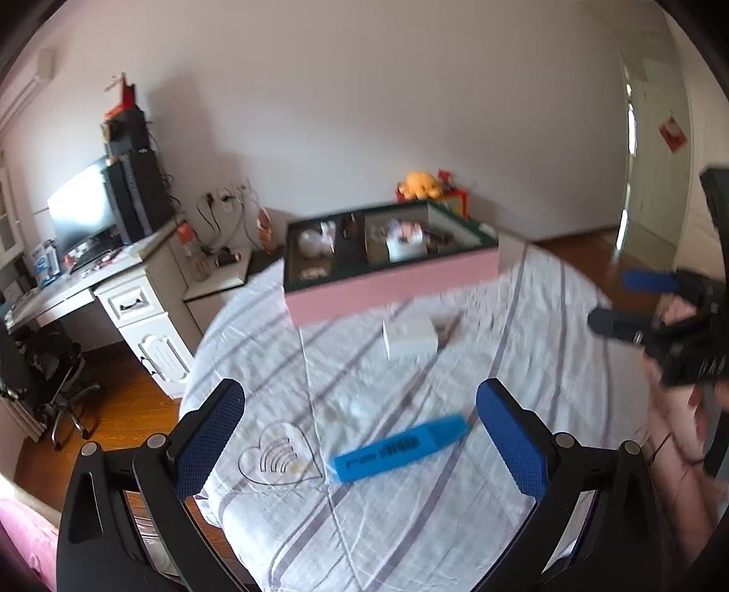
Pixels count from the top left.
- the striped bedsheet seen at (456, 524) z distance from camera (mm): 129
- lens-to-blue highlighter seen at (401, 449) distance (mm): 176
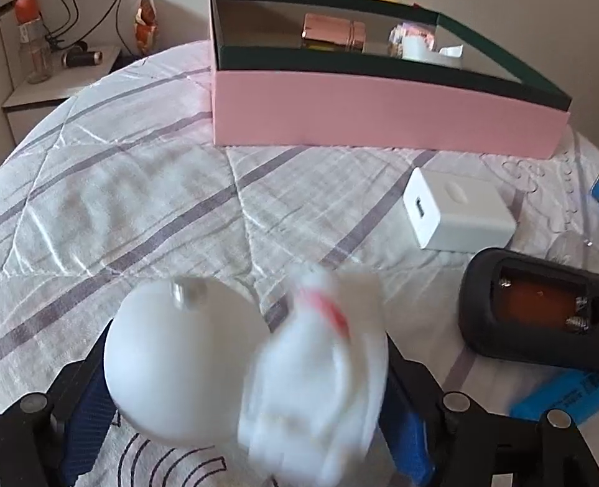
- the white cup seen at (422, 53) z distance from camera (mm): 242
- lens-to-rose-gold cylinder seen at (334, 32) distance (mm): 280
